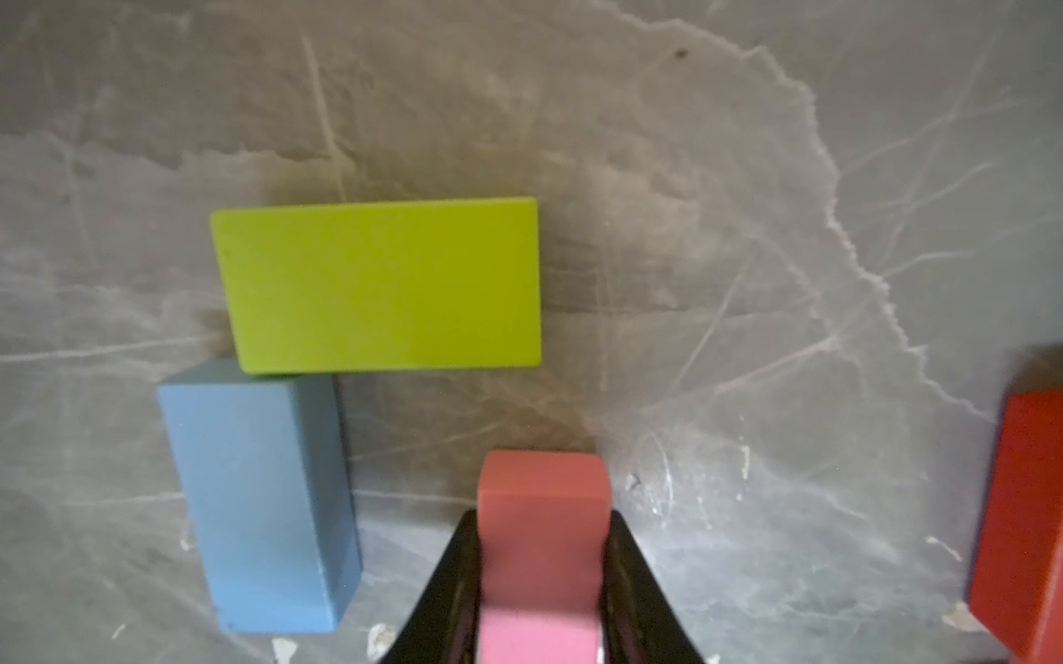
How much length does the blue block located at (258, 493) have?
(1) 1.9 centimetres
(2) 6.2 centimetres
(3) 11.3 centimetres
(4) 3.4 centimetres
(2) 6.2 centimetres
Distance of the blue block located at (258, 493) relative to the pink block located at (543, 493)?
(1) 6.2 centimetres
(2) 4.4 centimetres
(1) 6.2 centimetres
